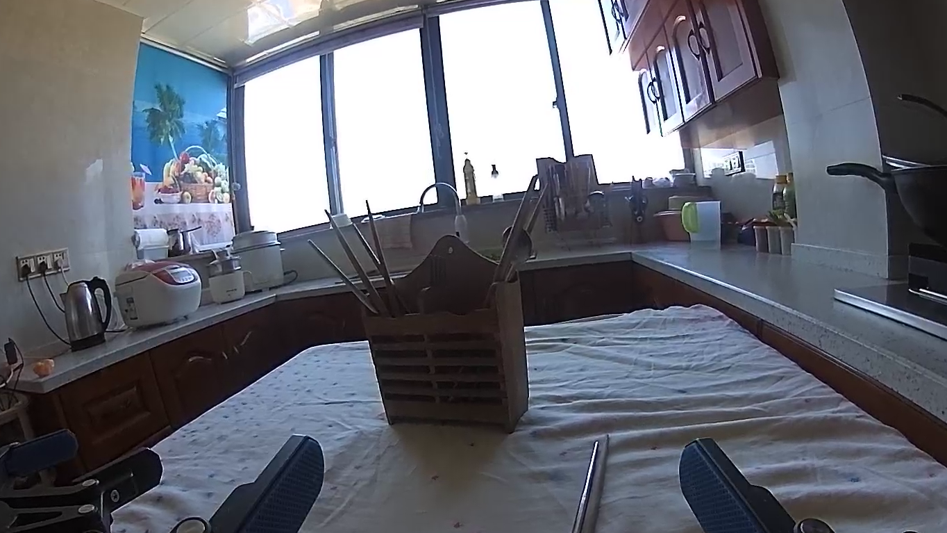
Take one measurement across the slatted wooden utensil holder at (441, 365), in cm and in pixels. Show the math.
Real size ≈ 18.8 cm
Edges: (437, 243), (451, 422)
Size in the image = √((451 - 437)² + (422 - 243)²) = 180 px
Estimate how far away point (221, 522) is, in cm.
6.4
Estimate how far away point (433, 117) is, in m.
2.137
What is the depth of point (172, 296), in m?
1.120
